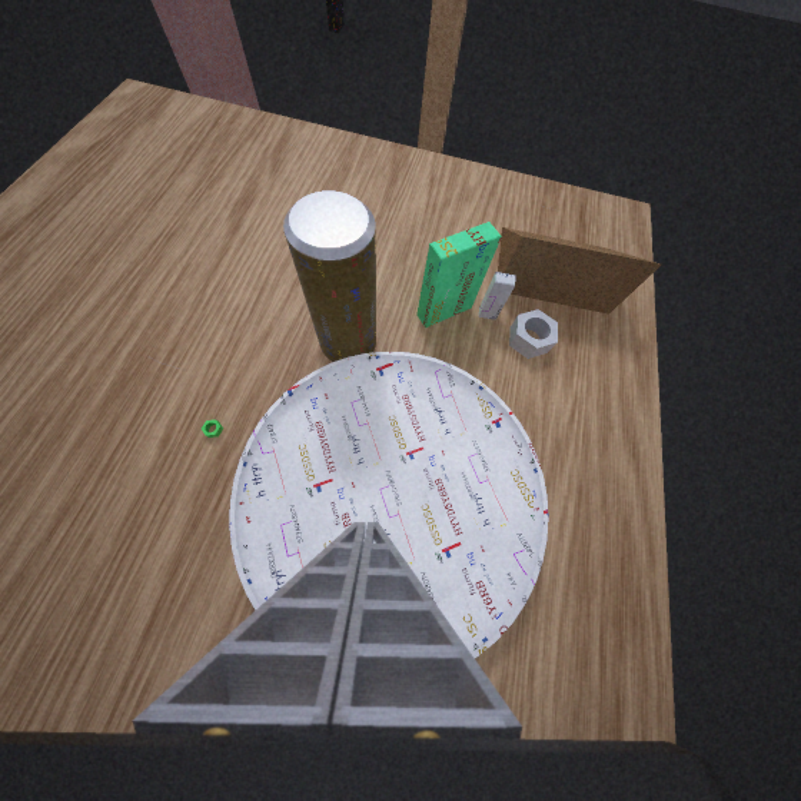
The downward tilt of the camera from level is 68°.
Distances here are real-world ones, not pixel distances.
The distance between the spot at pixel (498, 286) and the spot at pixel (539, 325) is 6.4 cm.
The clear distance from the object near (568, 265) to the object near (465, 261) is 3.6 cm.
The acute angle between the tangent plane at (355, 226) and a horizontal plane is 0°.
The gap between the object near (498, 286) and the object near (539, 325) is 1.6 cm.
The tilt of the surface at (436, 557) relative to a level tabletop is 0°.
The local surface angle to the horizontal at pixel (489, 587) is 22°.
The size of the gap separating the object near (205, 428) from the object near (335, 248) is 10.5 cm.
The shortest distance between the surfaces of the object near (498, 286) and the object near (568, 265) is 2.6 cm.
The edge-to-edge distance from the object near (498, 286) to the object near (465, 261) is 0.8 cm.
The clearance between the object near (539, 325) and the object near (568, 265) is 3.1 cm.
